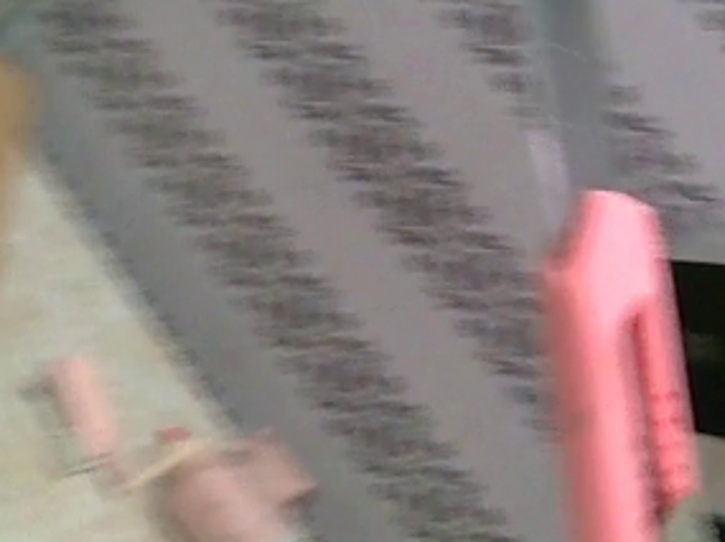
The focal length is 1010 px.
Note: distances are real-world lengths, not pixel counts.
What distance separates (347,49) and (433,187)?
0.122 metres

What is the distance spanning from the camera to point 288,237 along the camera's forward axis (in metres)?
0.778

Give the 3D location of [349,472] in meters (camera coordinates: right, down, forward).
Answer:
(-0.009, 0.153, 0.787)

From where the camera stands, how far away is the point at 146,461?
658 mm

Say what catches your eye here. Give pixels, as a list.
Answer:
- grey blade [553,19]

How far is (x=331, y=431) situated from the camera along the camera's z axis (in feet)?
2.586

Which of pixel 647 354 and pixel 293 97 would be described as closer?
pixel 647 354

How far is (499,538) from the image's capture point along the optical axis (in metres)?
0.749

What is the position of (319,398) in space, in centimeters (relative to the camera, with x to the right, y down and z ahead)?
(-3.3, 9.7, 78.8)

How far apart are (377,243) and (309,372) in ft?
0.385

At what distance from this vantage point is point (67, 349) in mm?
674

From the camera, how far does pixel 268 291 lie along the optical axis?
791 mm

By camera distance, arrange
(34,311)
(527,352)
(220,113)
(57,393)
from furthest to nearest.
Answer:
(220,113), (527,352), (34,311), (57,393)

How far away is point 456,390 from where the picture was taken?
0.747m

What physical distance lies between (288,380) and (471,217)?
0.197m

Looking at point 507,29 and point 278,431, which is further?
point 278,431

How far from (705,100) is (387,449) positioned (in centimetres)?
34.6

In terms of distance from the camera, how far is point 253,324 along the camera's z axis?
80.0cm
